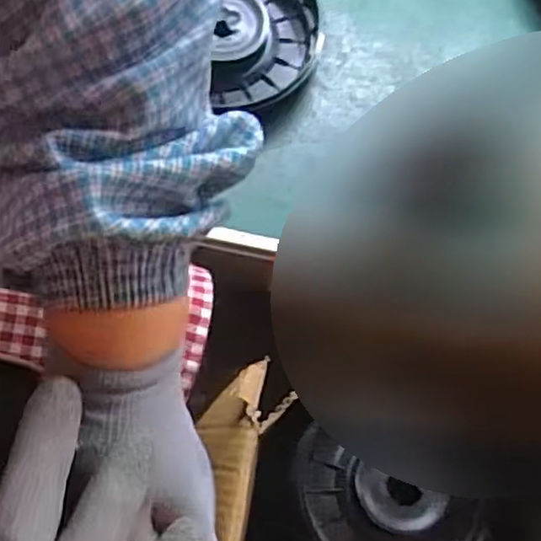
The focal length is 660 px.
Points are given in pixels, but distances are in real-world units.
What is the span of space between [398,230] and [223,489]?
21.0 cm

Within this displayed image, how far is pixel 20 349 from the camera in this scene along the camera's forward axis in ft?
0.899

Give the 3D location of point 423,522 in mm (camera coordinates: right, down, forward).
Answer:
(101, 170, 448)

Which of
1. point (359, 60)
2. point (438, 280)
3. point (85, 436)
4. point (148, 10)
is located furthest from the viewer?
point (359, 60)

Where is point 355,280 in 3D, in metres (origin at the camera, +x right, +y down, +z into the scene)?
(0.054, 0.008, 0.453)

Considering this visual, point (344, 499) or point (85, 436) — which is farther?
point (344, 499)

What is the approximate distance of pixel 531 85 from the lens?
0.420 meters

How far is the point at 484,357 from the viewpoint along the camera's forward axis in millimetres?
484

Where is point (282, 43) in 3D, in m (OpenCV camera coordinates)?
(0.006, -0.162, 0.497)

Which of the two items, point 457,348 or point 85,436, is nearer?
point 85,436

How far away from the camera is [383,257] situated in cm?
44.7

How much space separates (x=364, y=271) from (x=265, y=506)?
8.26 inches

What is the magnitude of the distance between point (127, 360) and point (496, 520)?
348 millimetres

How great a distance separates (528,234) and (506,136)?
0.210 ft

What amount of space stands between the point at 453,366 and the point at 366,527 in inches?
5.11

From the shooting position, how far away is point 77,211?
7.87 inches

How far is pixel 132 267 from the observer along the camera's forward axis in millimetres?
238

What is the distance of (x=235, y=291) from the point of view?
1.860 feet

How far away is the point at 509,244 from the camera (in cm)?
44.7

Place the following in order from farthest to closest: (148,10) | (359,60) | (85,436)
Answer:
1. (359,60)
2. (85,436)
3. (148,10)

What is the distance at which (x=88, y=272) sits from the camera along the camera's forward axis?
23.3 cm

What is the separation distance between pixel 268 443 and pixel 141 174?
0.372 metres

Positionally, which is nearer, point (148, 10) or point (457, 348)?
point (148, 10)
